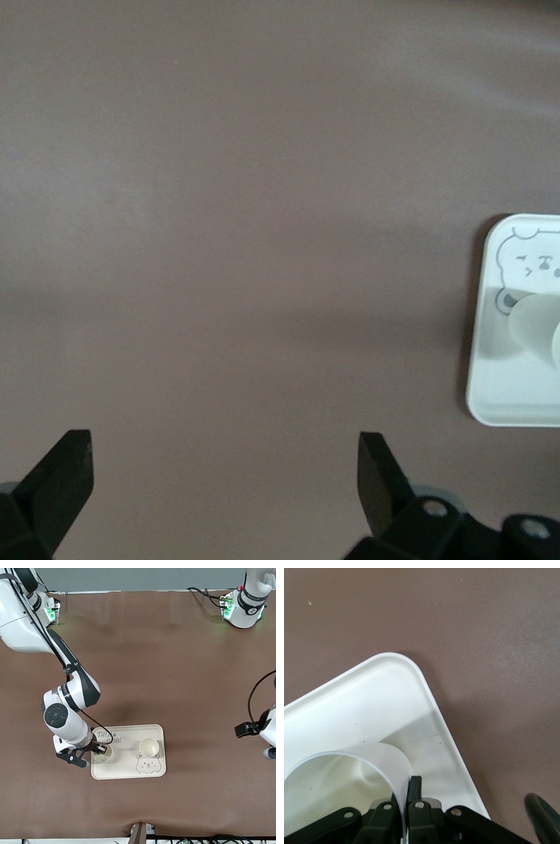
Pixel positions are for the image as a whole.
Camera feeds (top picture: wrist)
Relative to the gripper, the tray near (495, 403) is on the right.
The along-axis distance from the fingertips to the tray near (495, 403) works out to 306 millimeters.
